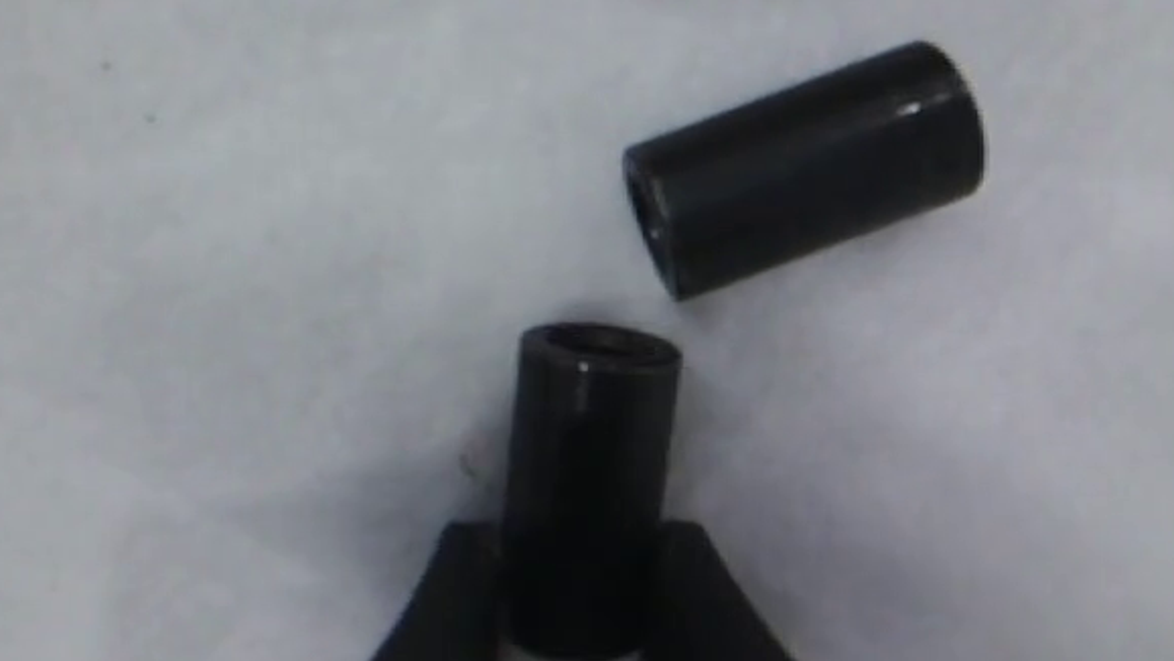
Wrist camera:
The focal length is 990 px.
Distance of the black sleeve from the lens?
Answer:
10 centimetres.
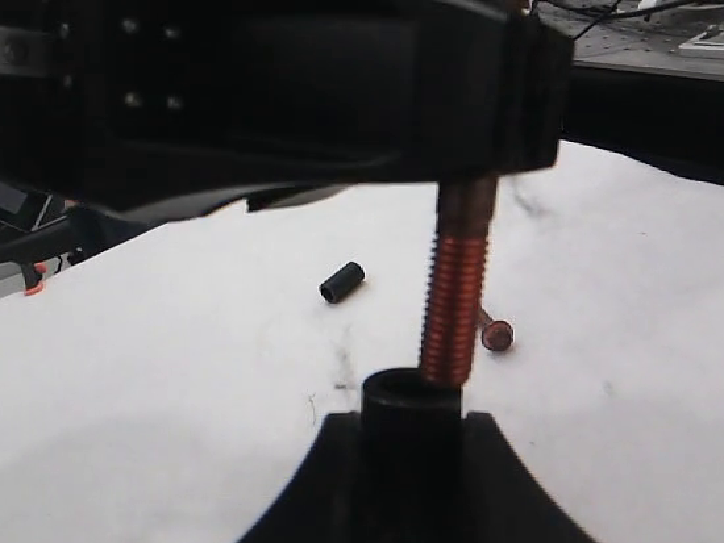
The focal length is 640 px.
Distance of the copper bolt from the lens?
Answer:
11 centimetres.
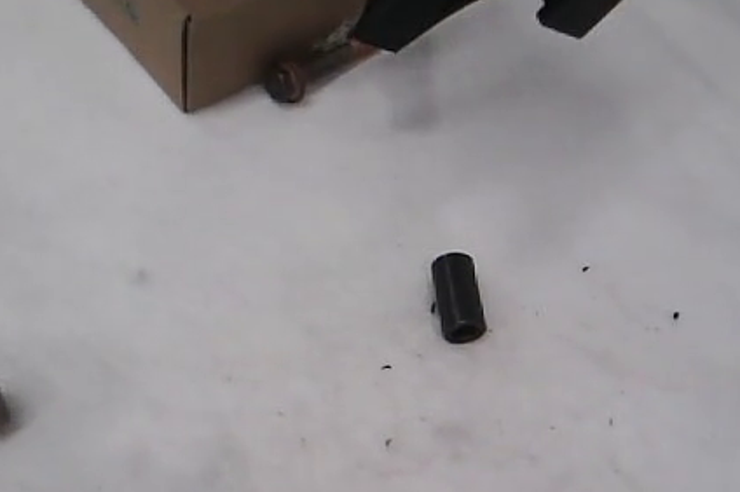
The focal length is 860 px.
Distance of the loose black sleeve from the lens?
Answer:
34 centimetres.
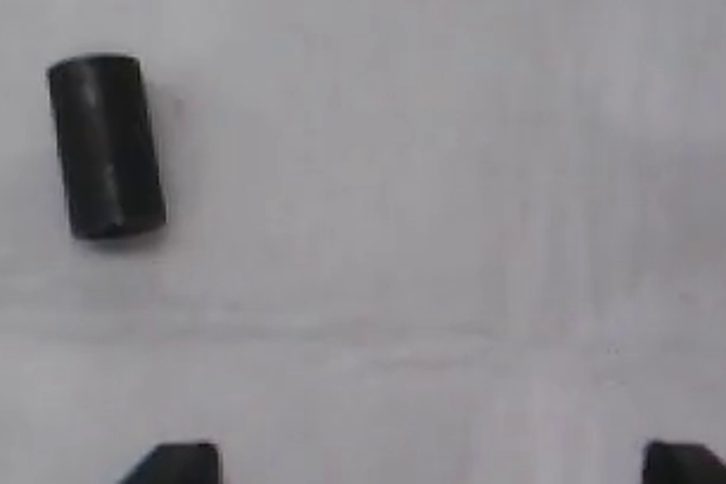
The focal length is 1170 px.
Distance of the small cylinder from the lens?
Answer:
23 centimetres.
